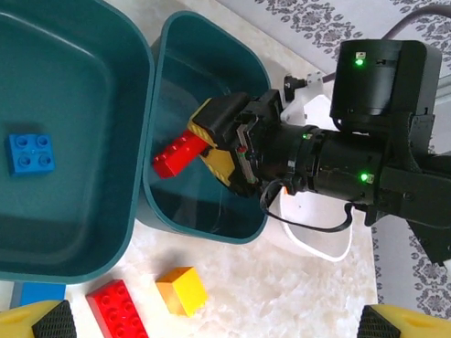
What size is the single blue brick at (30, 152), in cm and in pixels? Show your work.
Actual size ≈ 3.4 cm
Endpoints: (29, 133), (33, 173)
Size in pixels = √((33 − 29)² + (173 − 133)²) = 40 px
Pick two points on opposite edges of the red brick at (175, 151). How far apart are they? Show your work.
Actual size ≈ 2.8 cm
Endpoints: (169, 144), (187, 164)
Size in pixels = √((187 − 169)² + (164 − 144)²) = 27 px
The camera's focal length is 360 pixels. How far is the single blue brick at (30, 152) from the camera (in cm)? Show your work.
Distance = focal length × actual size / size in pixels = 360 × 3.4 / 40 = 30.6 cm
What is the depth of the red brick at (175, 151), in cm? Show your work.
Distance = focal length × actual size / size in pixels = 360 × 2.8 / 27 = 37.3 cm
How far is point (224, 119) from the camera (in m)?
0.33
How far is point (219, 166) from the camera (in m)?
0.38
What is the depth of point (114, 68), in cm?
37.4
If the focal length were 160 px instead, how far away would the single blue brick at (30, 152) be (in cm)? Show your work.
Distance = focal length × actual size / size in pixels = 160 × 3.4 / 40 = 13.6 cm
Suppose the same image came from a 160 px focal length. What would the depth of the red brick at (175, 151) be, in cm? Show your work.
Distance = focal length × actual size / size in pixels = 160 × 2.8 / 27 = 16.6 cm
